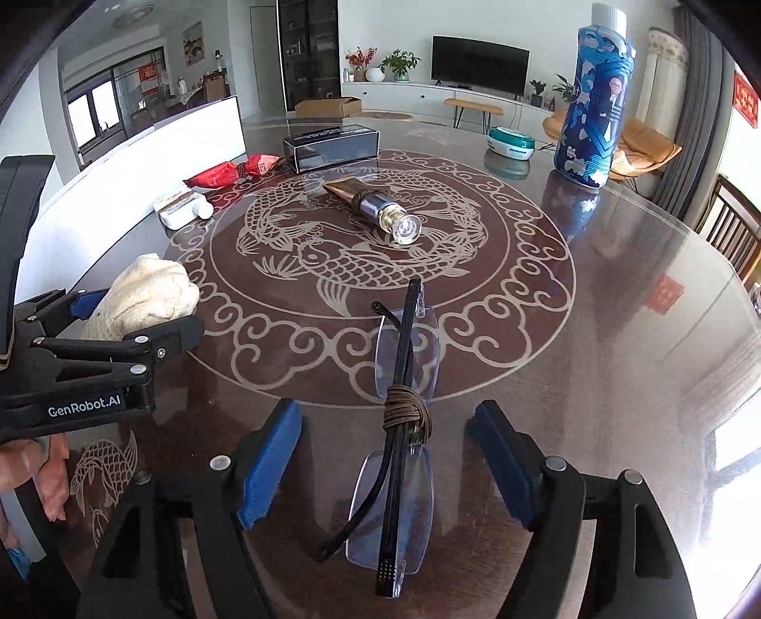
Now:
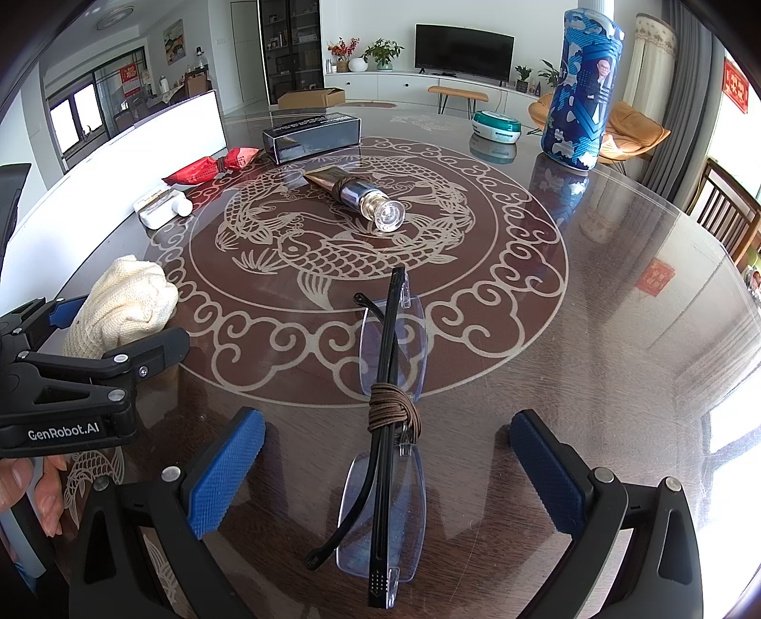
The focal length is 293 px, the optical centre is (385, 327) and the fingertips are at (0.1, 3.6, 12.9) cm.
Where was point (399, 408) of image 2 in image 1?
[413, 408]
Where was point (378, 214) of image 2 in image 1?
[396, 228]
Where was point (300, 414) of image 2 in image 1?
[317, 413]
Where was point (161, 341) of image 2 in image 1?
[178, 326]
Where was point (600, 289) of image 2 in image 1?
[607, 305]
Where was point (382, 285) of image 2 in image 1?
[398, 295]
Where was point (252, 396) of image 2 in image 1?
[270, 395]
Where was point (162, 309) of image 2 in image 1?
[185, 307]
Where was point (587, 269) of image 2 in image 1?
[595, 285]
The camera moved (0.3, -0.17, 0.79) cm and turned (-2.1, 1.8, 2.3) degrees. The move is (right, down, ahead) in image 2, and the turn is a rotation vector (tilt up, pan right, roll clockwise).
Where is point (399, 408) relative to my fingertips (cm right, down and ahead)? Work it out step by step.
In image 1: (413, 408)
Lens distortion: too large to triangulate
Depth by eye ≈ 9.4 cm
Right of the camera = (x - centre x) × depth / focal length = (399 - 385) × 9.4 / 293 = 0.4 cm
Down from the camera = (y - centre y) × depth / focal length = (408 - 327) × 9.4 / 293 = 2.6 cm
Offset = (right, down, depth) - fingertips = (0.4, 2.6, 9.4) - (0.1, 3.6, 12.9) = (0.3, -1.0, -3.5) cm
Between the fingers? no
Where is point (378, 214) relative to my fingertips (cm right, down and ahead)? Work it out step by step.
In image 1: (396, 228)
Lens distortion: small
With the camera's turn undone = (396, 228) rotated by (2.1, -1.8, -2.3) degrees = (383, 216)
Shift in x = 383 - 378 = 5 px, too small to triangulate
Depth by eye ≈ 16.7 cm
Right of the camera ≈ -0.4 cm
Down from the camera ≈ -6.7 cm
Offset = (right, down, depth) - fingertips = (-0.4, -6.7, 16.7) - (0.1, 3.6, 12.9) = (-0.5, -10.3, 3.8) cm
Between the fingers? no
